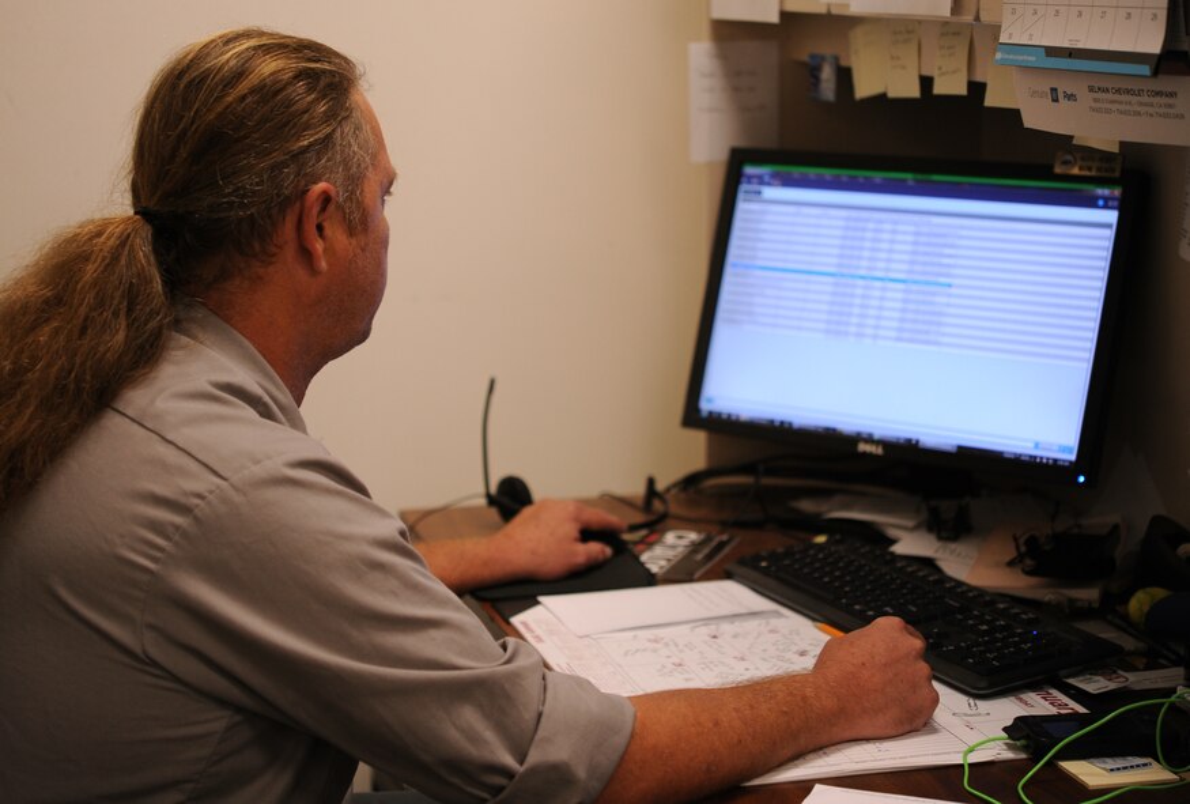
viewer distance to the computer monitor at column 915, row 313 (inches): 76
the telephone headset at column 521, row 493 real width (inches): 8
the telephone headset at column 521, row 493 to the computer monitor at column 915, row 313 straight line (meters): 0.44
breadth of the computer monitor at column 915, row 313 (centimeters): 40
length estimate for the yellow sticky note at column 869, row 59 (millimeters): 77
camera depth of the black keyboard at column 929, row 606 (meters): 1.70
